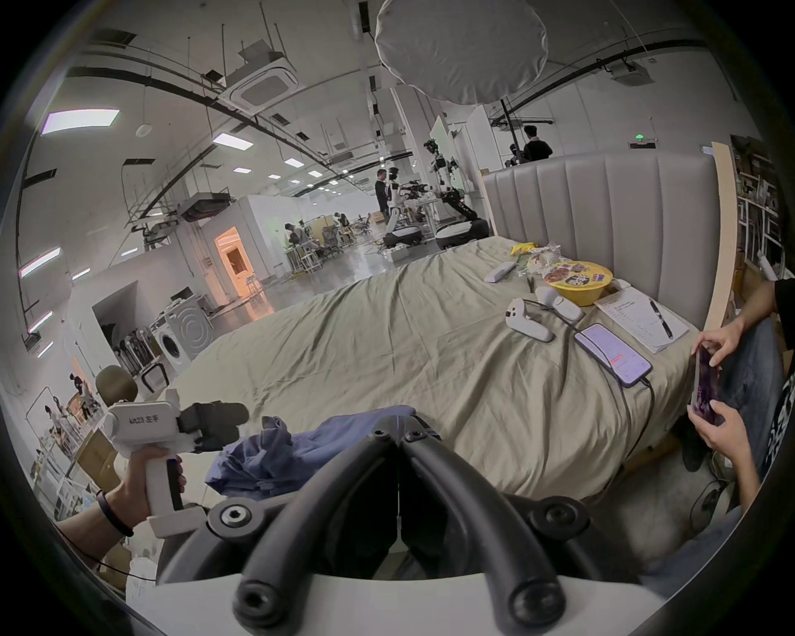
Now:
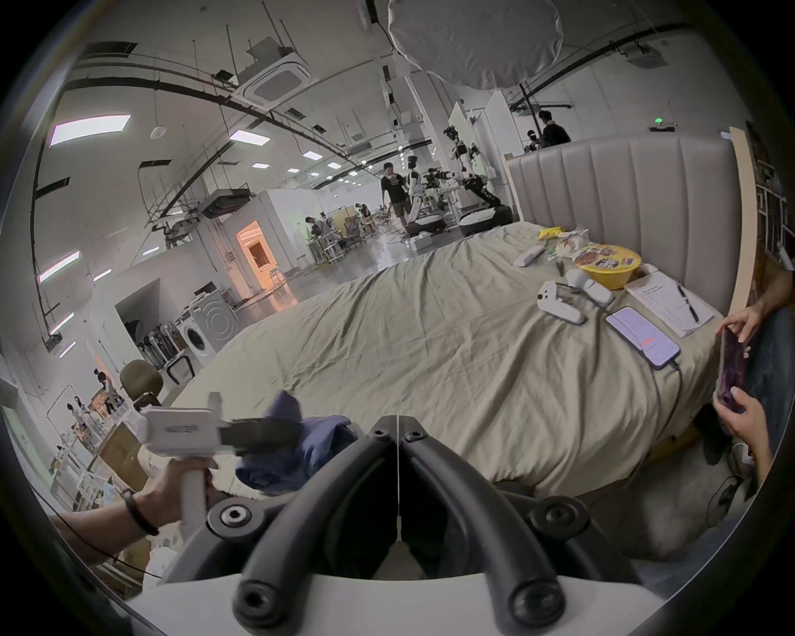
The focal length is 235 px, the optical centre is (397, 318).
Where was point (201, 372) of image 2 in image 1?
[175, 380]
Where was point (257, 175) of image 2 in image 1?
[238, 180]
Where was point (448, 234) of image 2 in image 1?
[425, 246]
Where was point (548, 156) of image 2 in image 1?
[522, 173]
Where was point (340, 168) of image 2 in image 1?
[321, 176]
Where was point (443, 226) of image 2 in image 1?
[419, 238]
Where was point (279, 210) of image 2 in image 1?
[258, 216]
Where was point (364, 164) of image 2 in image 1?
[345, 173]
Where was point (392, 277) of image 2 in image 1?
[364, 290]
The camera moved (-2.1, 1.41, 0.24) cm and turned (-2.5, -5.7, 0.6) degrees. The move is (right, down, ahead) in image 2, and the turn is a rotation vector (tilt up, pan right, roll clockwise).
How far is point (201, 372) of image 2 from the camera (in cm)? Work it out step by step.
In image 1: (175, 380)
Lens distortion: too large to triangulate
Depth by eye ≈ 102.3 cm
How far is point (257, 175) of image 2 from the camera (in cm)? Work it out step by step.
In image 1: (238, 180)
Lens distortion: too large to triangulate
Depth by eye ≈ 577.3 cm
